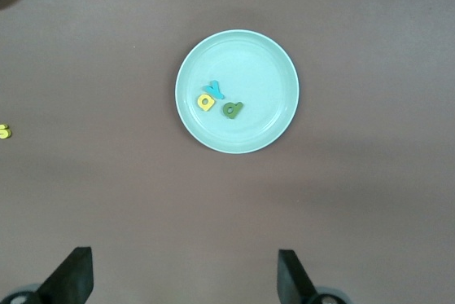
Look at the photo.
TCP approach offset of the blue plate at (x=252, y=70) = 36.9 cm
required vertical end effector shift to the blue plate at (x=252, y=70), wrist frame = up by 13.4 cm
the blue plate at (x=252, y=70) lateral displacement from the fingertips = right by 8.6 cm
